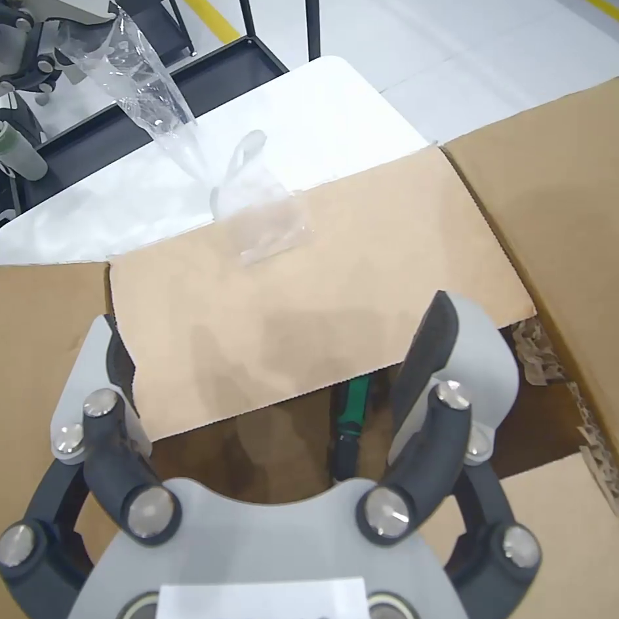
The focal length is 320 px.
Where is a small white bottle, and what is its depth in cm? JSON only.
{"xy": [3, 141], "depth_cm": 67.9}
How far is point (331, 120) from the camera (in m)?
0.43
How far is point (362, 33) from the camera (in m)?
1.35
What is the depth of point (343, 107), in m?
0.43
